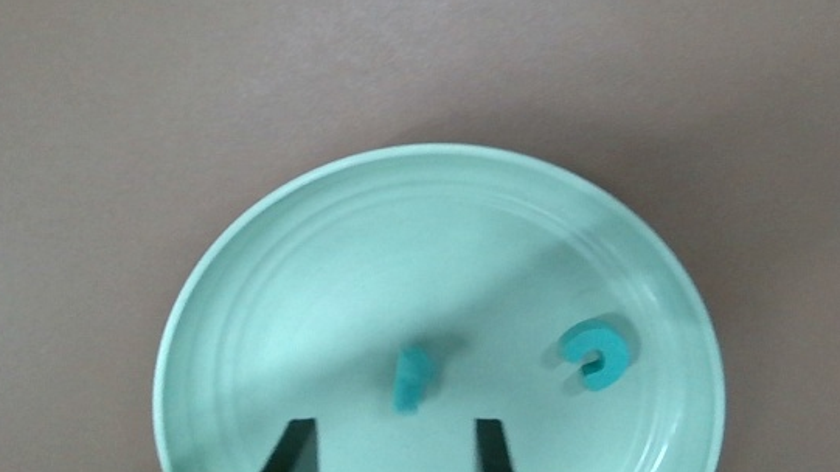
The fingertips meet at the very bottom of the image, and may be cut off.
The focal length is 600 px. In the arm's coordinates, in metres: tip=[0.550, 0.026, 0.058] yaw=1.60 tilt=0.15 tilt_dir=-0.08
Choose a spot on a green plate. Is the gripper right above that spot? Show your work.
Green plate: pixel (469, 252)
Where the gripper would land: (405, 359)
Offset right in the picture: about 0.023 m
Offset up in the picture: about 0.038 m
Picture right, in the arm's axes = (cos(yaw), sin(yaw)) = (cos(1.60), sin(1.60)) = (-0.029, 1.000)
Picture up, in the arm's axes = (-sin(yaw), cos(yaw)) = (-1.000, -0.029)
Move = offset right * picture right + offset up * picture up = 0.023 * (-0.029, 1.000) + 0.038 * (-1.000, -0.029) = (-0.039, 0.022) m
New position = tip + move = (0.550, 0.026) + (-0.039, 0.022) = (0.511, 0.048) m
Length of the move = sqrt((-0.039)^2 + 0.022^2) = 0.045 m
Lined up (within 0.02 m)? 0.045 >= 0.02, so no
